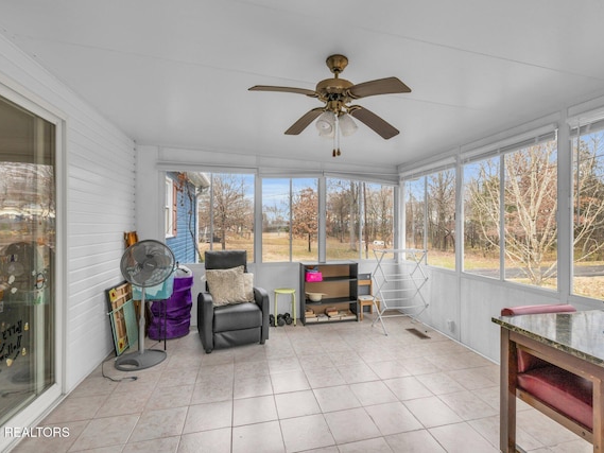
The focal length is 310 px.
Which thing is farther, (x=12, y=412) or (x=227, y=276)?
(x=227, y=276)

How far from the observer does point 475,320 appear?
354cm

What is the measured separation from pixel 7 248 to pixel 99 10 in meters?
1.53

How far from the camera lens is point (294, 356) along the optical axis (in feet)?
11.1

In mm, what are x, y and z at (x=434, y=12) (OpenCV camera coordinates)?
(680, -1096, 1568)

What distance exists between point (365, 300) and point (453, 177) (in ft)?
7.20

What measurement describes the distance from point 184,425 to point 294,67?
8.60 feet

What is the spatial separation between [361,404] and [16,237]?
8.89 feet

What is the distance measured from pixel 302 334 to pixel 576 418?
119 inches

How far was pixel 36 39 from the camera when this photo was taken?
1.95 m

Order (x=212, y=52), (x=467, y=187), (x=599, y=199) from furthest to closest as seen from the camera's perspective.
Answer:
(x=467, y=187)
(x=599, y=199)
(x=212, y=52)

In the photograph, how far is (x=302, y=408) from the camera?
241 centimetres

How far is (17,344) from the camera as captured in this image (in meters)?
2.12

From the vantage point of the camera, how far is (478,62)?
2.04 meters

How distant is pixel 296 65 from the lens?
2112mm

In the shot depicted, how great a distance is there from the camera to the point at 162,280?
3.23 m

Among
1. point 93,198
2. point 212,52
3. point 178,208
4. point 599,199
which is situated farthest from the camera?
point 178,208

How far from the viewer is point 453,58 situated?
6.57 feet

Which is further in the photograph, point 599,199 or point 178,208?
point 178,208

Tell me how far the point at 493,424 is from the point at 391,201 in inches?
146

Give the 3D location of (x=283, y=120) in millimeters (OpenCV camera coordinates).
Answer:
(-182, -1100, 3238)

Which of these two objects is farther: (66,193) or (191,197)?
(191,197)

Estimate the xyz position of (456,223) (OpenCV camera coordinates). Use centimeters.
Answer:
(199, -4, 393)
